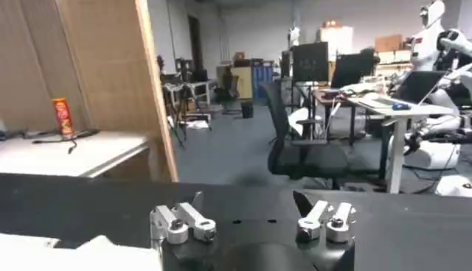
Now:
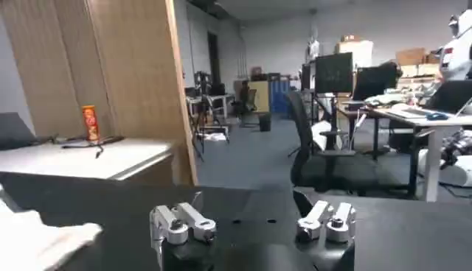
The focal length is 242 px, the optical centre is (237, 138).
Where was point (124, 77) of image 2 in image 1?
[96, 68]
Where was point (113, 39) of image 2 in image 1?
[83, 28]
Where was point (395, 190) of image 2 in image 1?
[367, 174]
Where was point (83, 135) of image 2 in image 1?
[56, 129]
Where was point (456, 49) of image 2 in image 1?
[424, 39]
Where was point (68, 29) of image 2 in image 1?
[32, 15]
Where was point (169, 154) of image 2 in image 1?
[146, 147]
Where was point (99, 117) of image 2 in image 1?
[71, 109]
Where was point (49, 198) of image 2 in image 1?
[17, 198]
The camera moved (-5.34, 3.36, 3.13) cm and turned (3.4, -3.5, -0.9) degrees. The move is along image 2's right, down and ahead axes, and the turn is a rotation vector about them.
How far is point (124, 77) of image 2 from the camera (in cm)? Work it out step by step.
Match in image 1: (96, 68)
Lens distortion: small
With the camera's turn undone = (96, 68) rotated by (-3.4, 3.5, 0.9) degrees = (118, 83)
Shift in x = 118 - 124 = -6 px, too small to triangulate
Depth: about 154.3 cm
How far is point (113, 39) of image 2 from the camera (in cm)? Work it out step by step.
Match in image 1: (83, 28)
Lens distortion: small
With the camera's turn undone = (83, 28) rotated by (-3.4, 3.5, 0.9) degrees = (108, 46)
Shift in y = 46 - 39 = 7 px, too small to triangulate
Depth: about 149.1 cm
